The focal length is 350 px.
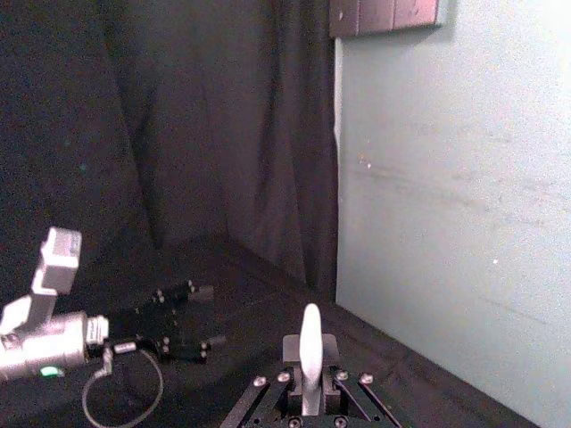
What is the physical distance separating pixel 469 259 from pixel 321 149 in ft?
1.39

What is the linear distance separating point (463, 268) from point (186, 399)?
599 millimetres

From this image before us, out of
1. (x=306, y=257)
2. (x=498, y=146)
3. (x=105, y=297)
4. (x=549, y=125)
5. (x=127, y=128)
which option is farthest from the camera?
(x=306, y=257)

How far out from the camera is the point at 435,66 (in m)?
0.68

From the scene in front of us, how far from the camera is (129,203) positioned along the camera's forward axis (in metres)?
0.80

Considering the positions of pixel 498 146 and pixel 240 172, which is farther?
pixel 240 172

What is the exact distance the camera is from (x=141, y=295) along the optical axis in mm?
688

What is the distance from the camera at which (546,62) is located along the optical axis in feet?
1.81

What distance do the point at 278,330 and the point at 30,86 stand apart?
62.4 cm

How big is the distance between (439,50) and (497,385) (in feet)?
2.33

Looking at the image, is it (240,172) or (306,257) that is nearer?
(240,172)

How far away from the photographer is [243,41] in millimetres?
787

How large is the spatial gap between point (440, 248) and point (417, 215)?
87 millimetres

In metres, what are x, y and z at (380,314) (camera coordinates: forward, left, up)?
(0.960, -0.262, -0.274)

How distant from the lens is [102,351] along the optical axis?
1.264 feet

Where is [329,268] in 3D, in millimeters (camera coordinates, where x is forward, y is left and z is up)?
(1005, -128, -155)

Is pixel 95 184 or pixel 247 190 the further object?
pixel 247 190

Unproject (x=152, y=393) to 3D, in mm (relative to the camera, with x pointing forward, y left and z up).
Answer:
(466, 177, -240)

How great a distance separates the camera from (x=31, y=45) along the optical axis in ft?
2.02

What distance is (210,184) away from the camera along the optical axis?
0.88m

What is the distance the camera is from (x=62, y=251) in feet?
0.97

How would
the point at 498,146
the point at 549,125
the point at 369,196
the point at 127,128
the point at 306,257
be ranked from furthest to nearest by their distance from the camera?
the point at 306,257, the point at 369,196, the point at 127,128, the point at 498,146, the point at 549,125

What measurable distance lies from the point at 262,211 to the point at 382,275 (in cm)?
35.7
